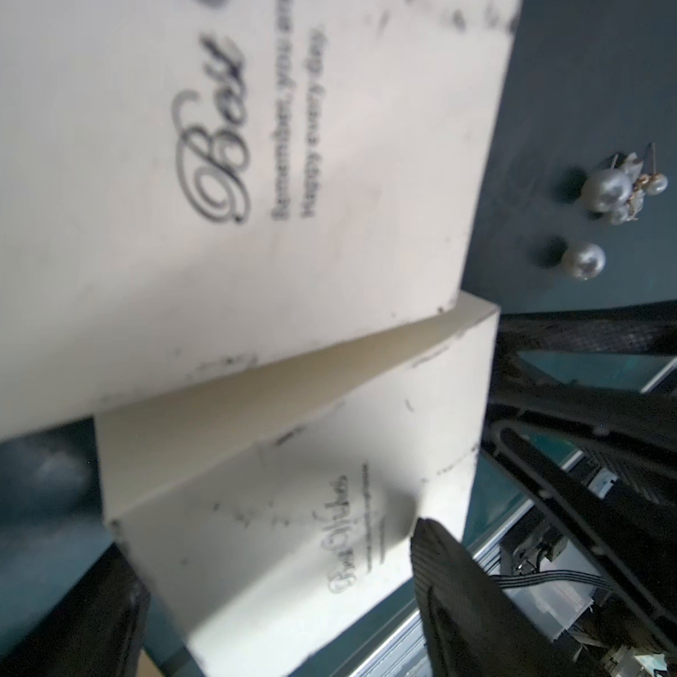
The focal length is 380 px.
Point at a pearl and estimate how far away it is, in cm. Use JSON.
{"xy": [605, 191], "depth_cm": 12.9}
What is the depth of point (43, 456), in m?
0.085
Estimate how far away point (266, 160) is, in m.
0.049
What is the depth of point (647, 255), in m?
0.172
